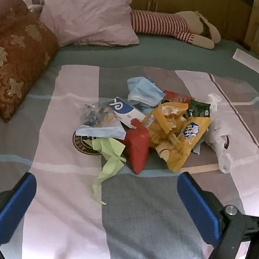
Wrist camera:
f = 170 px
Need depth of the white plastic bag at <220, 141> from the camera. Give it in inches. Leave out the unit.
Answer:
12
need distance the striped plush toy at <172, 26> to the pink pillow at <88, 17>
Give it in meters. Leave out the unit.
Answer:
0.52
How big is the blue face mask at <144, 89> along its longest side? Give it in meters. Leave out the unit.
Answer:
0.08
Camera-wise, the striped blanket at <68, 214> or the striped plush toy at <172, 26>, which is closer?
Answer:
striped blanket
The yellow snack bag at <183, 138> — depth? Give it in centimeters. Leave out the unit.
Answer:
26
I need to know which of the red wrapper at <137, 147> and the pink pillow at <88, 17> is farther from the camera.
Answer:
pink pillow
